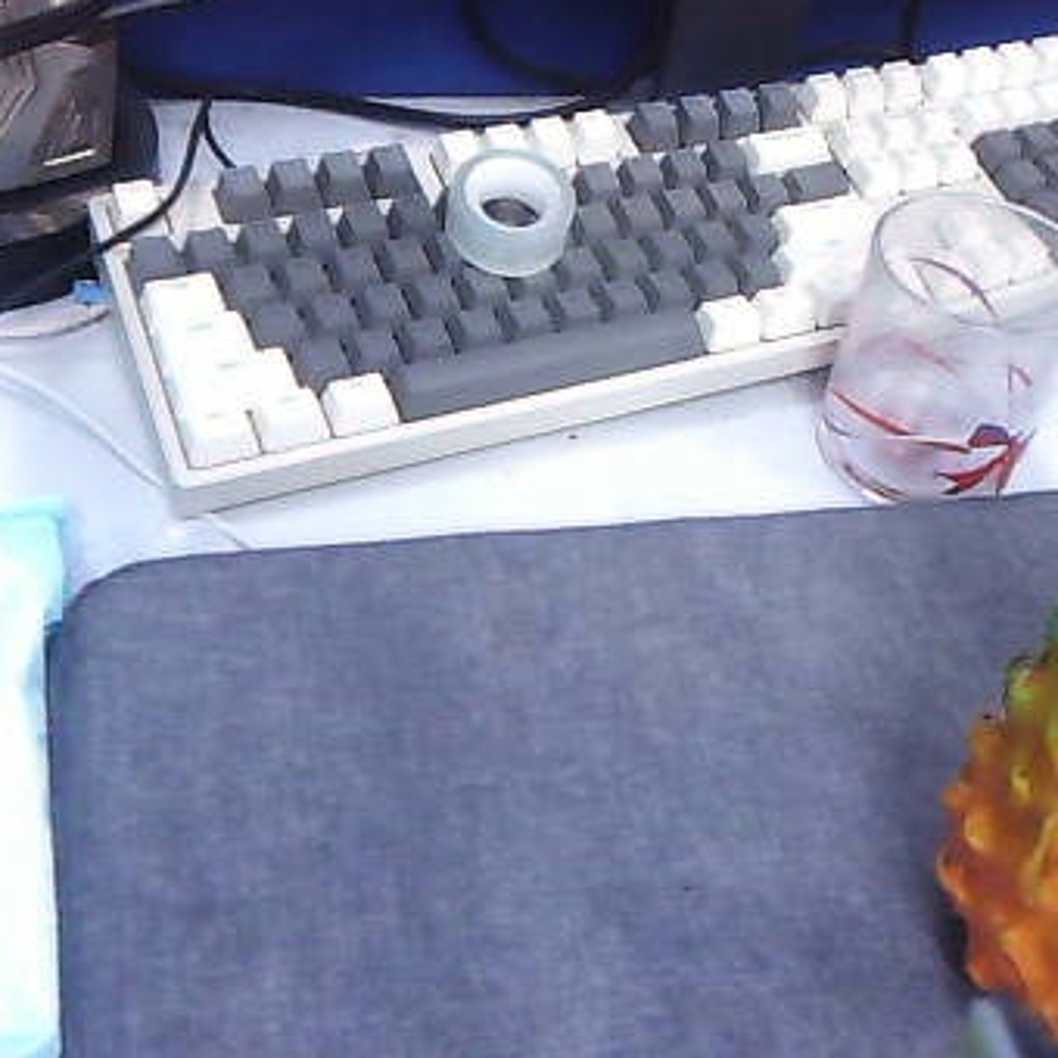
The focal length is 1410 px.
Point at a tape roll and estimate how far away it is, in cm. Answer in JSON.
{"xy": [511, 203], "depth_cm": 52.5}
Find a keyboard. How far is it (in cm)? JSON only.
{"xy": [309, 331], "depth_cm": 49.0}
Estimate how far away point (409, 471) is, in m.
0.493
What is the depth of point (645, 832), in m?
0.376
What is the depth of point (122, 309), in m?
0.489
